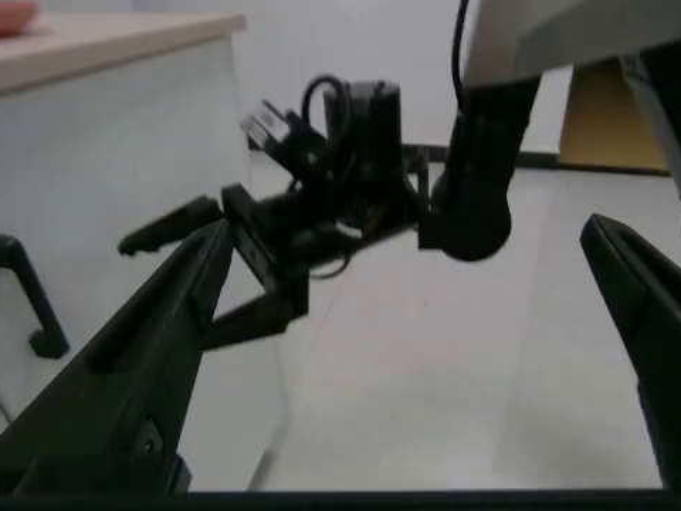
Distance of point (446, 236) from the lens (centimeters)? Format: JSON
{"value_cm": 35.2}
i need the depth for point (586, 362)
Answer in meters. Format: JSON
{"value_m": 1.025}
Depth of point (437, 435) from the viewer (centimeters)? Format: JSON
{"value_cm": 88.9}
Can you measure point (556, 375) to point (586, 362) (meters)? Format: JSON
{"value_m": 0.093}
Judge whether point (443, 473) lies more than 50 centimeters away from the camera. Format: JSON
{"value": true}
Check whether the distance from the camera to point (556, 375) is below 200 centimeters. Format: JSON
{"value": true}
